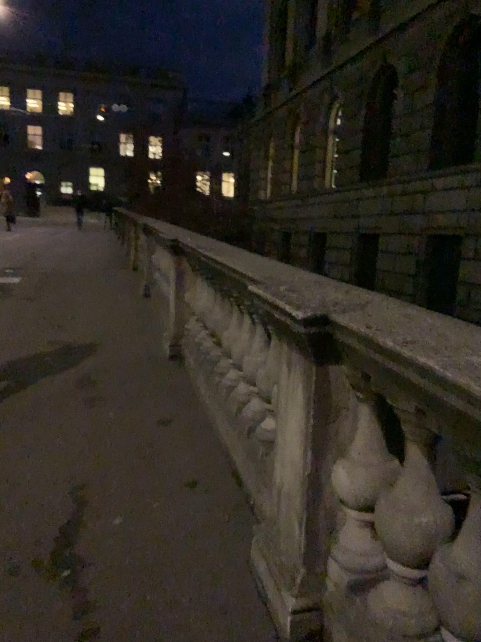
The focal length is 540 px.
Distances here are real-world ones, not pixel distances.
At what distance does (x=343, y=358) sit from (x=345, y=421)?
0.74 feet

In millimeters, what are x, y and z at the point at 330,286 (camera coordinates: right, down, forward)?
(303, -93, 1784)

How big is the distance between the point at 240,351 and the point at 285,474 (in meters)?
1.13

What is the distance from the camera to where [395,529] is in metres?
1.37

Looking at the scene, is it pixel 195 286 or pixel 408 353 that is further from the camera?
pixel 195 286

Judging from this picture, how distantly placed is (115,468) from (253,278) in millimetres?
1332

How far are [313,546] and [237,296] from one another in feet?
5.48

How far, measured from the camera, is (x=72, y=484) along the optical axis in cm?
257

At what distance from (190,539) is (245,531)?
0.23 meters

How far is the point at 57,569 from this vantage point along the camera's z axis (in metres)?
1.98

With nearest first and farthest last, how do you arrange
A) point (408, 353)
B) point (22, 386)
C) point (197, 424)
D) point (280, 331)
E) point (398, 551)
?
point (408, 353) → point (398, 551) → point (280, 331) → point (197, 424) → point (22, 386)

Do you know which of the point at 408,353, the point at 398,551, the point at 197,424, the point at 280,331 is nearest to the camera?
the point at 408,353

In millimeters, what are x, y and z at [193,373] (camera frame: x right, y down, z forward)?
(-343, 439, 3951)

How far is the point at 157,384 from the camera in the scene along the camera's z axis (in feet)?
13.3

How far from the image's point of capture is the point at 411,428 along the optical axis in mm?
1292

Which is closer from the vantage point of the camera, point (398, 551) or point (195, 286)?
point (398, 551)

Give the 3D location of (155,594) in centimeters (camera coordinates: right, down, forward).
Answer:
(-29, 97, 186)

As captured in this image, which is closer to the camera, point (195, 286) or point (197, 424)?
point (197, 424)

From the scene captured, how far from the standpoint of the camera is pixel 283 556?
1789mm

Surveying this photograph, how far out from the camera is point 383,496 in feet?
4.82

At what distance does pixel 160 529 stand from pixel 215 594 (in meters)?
0.45

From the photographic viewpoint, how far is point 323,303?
5.18 feet

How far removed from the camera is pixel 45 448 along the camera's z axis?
2.93 metres
